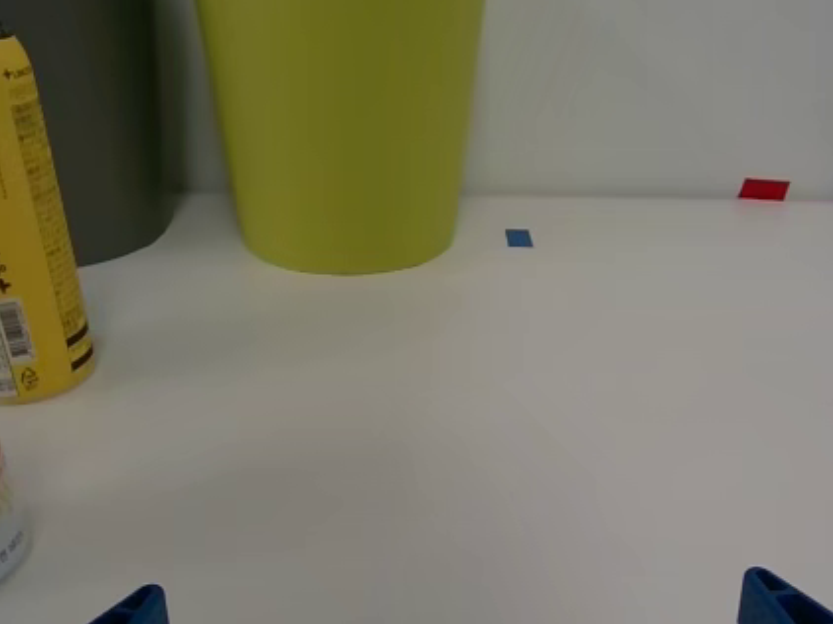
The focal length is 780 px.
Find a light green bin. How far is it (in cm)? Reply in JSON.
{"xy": [340, 54], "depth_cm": 44.6}
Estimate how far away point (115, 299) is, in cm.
48.3
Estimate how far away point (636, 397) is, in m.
0.407
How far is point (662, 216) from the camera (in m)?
0.660
